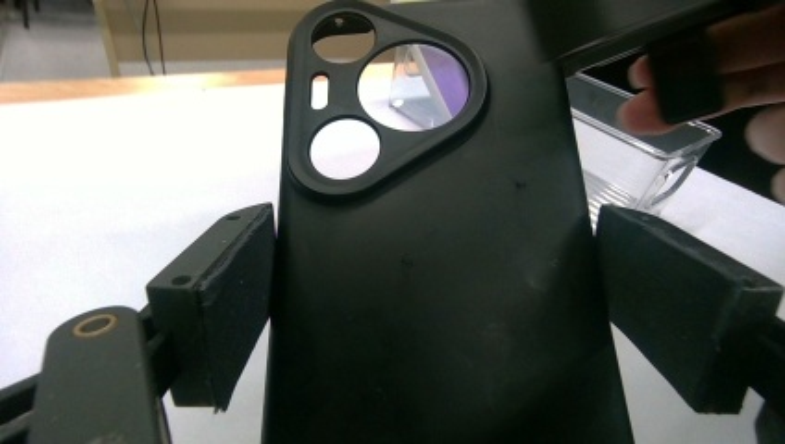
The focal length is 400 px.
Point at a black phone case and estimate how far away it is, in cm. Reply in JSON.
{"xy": [443, 345], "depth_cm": 8.7}
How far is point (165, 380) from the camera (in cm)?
6.5
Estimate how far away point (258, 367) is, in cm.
16.9
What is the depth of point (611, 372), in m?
0.085
